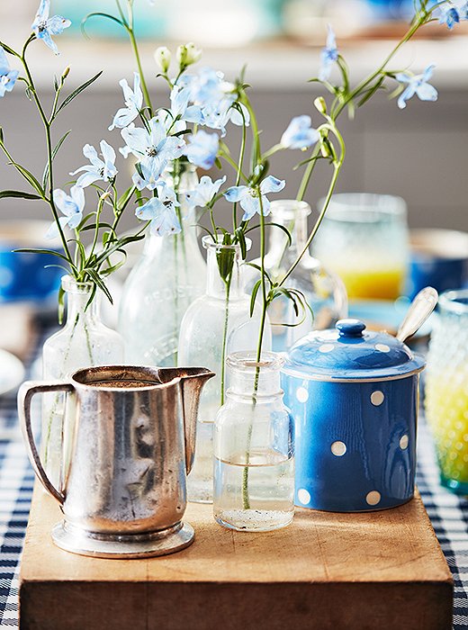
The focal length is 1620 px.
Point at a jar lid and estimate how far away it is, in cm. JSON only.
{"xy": [351, 355], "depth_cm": 90.8}
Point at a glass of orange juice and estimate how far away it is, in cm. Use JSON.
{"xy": [365, 244], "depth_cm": 144.6}
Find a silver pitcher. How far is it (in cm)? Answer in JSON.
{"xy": [122, 457], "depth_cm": 82.4}
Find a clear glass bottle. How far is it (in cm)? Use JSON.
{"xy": [212, 349], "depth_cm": 91.9}
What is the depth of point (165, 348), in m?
0.960
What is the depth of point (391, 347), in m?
0.922
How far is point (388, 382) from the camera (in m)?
0.900
